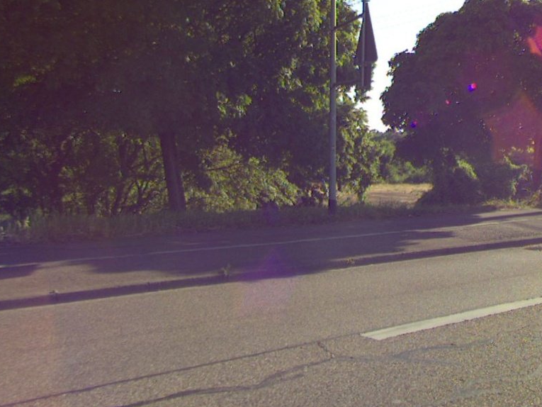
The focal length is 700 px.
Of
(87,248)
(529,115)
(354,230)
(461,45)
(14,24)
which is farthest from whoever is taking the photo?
(529,115)

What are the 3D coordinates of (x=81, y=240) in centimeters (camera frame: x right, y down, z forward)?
(-276, 51, 1083)

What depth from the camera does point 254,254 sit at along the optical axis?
9858 mm

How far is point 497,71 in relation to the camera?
55.4ft

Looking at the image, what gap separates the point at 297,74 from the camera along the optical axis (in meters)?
14.4

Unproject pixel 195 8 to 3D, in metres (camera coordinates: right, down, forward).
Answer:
(-1.44, -3.60, 13.57)

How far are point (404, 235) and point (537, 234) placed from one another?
2562 mm

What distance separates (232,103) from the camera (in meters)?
12.8

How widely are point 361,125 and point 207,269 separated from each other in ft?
84.8

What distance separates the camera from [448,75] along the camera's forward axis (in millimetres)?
16487

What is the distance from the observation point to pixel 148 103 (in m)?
12.1

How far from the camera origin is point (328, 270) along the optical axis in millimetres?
9330

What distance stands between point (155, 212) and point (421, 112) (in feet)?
24.0

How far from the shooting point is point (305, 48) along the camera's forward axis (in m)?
14.5

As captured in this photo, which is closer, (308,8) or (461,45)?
(308,8)

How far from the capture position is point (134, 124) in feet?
39.7

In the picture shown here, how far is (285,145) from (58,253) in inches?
263

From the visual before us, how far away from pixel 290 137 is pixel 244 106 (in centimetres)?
220

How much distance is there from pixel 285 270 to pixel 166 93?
453 cm

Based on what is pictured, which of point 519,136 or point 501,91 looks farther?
point 519,136

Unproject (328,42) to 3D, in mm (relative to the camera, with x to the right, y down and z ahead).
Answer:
(1149, -3090, 13815)

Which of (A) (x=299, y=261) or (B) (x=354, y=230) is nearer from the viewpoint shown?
(A) (x=299, y=261)

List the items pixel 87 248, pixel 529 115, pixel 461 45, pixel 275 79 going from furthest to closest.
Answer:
pixel 529 115 → pixel 461 45 → pixel 275 79 → pixel 87 248
